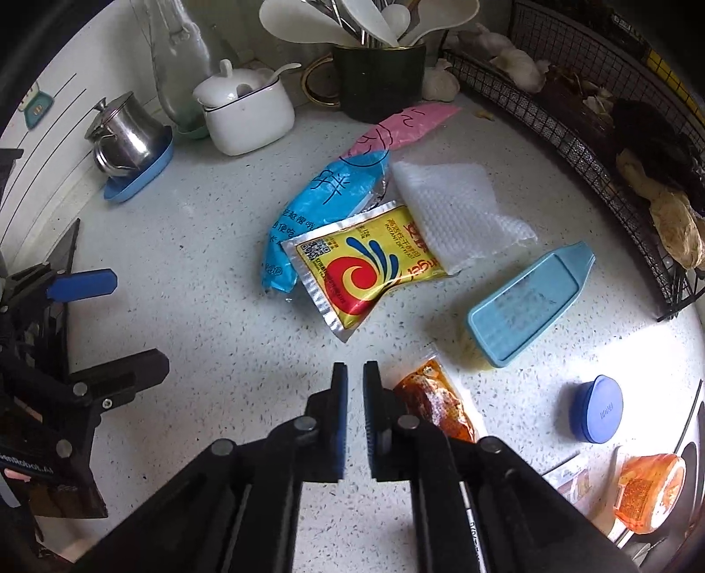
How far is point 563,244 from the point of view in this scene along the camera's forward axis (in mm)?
168

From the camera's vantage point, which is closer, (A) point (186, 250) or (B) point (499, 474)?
(B) point (499, 474)

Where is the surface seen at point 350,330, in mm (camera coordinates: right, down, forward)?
(-2, 16, 147)

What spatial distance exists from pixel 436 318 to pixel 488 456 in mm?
104

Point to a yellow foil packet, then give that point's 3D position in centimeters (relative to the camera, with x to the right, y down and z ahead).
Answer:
(366, 268), at (0.6, -1.9, 15.6)

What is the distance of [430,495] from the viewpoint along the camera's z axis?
0.161ft

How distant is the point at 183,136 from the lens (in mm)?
276

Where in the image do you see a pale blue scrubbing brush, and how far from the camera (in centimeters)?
(524, 303), 13.1 centimeters

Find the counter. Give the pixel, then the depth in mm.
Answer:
[198,353], 164 mm

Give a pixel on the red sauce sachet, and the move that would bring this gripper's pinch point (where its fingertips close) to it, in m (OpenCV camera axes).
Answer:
[434,401], offset (0.040, 0.016, 0.001)

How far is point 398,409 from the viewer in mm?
90

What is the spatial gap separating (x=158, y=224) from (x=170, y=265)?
0.066 metres

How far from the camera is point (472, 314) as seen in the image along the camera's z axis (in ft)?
0.431

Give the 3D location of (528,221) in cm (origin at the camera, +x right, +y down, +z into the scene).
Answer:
(13.9, -6.4, 17.8)

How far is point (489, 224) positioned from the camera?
151 mm

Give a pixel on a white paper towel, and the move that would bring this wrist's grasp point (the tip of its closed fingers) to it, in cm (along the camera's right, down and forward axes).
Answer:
(458,211), offset (6.5, -9.3, 2.8)

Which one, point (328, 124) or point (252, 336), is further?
point (328, 124)

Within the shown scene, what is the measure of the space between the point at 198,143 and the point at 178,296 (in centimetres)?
22.1

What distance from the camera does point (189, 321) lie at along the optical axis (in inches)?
6.82

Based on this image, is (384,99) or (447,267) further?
(384,99)

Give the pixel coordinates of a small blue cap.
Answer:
(595, 408)

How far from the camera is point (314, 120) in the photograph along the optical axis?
9.59 inches

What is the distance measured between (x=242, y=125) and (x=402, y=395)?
255 millimetres
